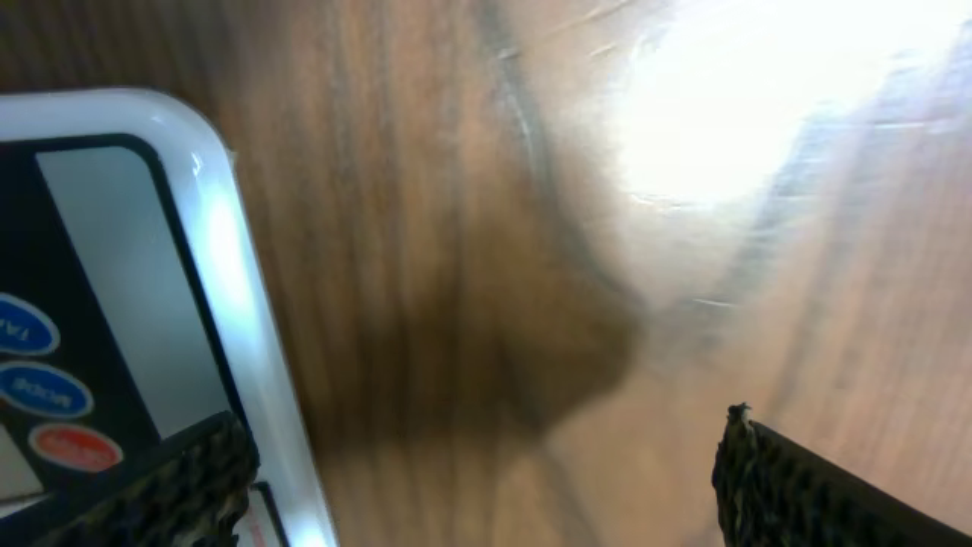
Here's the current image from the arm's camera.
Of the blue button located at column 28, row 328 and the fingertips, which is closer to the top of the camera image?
The blue button located at column 28, row 328.
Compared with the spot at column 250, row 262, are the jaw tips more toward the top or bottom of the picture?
Bottom.
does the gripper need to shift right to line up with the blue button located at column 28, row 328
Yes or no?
No.
